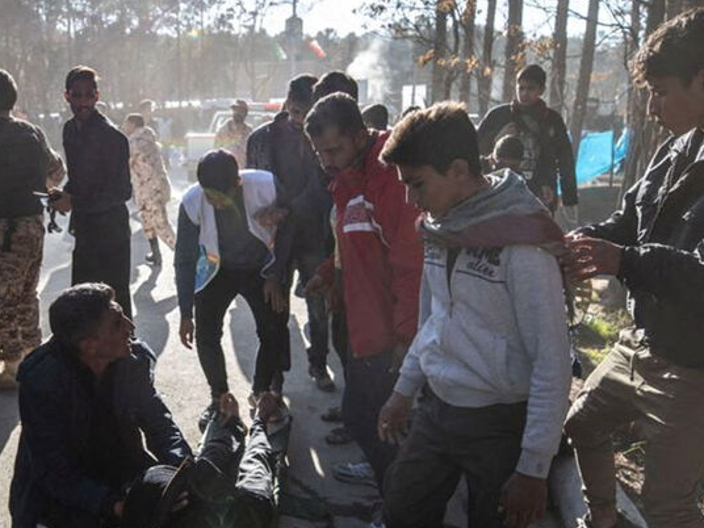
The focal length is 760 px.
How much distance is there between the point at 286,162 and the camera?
5115 millimetres

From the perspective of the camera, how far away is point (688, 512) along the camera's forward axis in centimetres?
288

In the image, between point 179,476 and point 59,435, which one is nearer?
point 179,476

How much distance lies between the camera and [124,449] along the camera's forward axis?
2993mm

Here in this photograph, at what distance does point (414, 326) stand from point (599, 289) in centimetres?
600

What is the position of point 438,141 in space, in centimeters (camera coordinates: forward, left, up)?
(243, -24, 36)

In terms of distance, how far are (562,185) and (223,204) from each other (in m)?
3.93

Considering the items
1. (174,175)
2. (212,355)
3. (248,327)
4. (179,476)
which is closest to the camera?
(179,476)

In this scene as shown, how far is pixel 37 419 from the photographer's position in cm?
265

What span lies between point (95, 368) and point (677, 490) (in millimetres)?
2159

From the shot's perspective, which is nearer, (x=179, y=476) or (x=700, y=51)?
(x=179, y=476)

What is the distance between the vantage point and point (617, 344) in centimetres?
316

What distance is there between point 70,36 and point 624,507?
42541 millimetres

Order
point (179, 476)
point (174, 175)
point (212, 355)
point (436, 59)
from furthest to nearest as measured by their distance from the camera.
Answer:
point (174, 175)
point (436, 59)
point (212, 355)
point (179, 476)

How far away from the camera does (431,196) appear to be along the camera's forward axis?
8.02ft

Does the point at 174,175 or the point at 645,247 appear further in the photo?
the point at 174,175

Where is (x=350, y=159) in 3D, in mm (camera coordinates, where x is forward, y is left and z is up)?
(3533, 29, 456)

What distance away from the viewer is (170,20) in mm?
46520

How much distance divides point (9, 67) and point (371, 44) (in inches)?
1131

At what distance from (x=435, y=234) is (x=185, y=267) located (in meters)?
2.28

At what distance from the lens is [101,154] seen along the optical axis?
17.3 ft

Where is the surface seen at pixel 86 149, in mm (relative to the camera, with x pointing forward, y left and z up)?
(5230, 1867, 810)

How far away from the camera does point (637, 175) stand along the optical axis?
7.96 metres
